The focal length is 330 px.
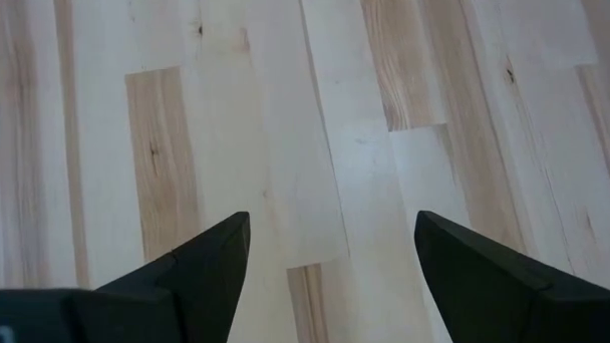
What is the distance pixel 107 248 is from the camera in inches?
8.42

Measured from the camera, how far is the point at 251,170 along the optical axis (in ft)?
0.740

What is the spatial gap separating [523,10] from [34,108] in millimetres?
369

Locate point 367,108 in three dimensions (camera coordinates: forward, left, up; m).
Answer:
(0.236, -0.045, 0.045)

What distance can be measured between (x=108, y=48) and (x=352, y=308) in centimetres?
24.9

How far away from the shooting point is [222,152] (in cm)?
22.6

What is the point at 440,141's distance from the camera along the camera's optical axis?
0.770 ft

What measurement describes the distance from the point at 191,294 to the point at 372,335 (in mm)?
184

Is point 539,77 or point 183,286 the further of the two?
point 539,77

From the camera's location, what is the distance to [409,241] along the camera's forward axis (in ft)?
0.734

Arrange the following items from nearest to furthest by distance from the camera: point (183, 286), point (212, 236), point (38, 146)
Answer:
point (183, 286) < point (212, 236) < point (38, 146)

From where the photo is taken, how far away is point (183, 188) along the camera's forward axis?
222 millimetres

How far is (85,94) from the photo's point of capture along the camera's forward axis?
227mm

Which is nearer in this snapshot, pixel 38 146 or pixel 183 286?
pixel 183 286

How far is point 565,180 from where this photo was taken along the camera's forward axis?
0.770ft

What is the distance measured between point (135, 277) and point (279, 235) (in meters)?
0.159

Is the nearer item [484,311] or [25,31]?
[484,311]

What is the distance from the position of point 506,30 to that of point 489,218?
5.74 inches

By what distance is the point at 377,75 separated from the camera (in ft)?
0.786

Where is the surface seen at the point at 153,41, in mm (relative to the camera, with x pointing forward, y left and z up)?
(235, 110, 94)

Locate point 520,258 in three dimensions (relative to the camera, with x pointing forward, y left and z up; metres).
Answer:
(0.072, -0.048, -0.019)

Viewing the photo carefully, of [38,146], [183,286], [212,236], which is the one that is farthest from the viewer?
[38,146]

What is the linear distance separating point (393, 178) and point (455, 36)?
121mm
